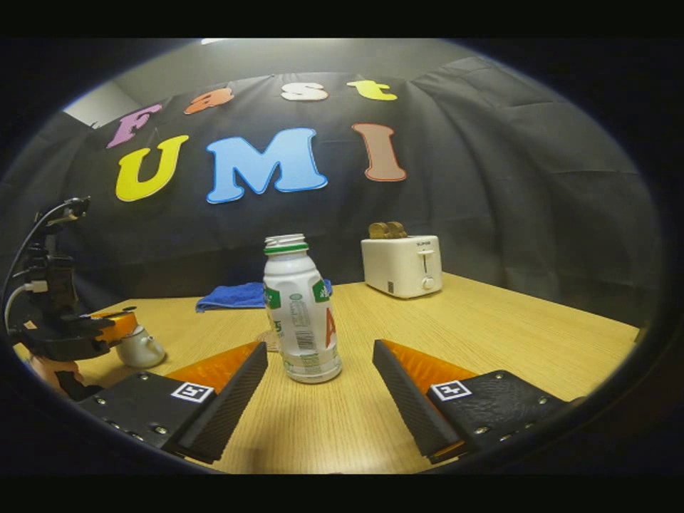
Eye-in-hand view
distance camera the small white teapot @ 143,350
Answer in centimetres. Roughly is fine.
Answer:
20cm
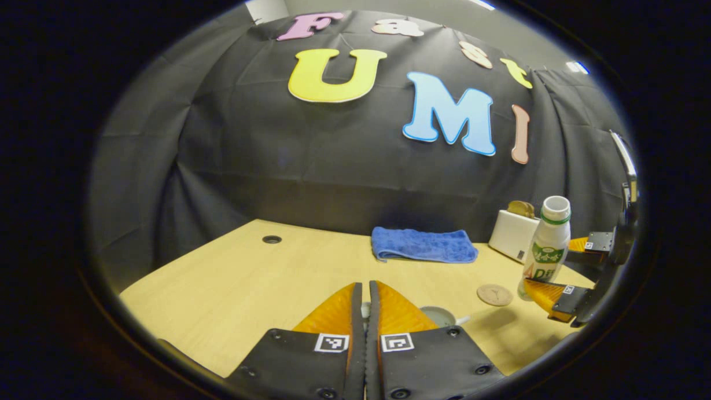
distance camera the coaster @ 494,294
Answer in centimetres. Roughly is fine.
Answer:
26cm
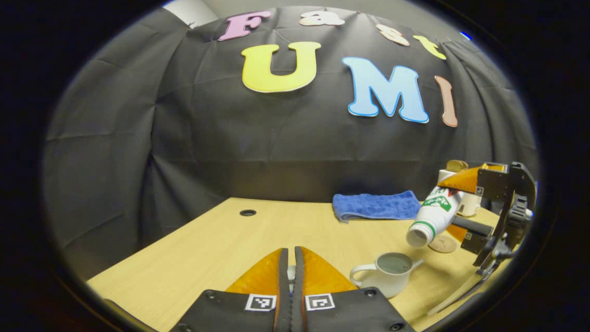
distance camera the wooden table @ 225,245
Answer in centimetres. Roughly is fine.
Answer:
32cm
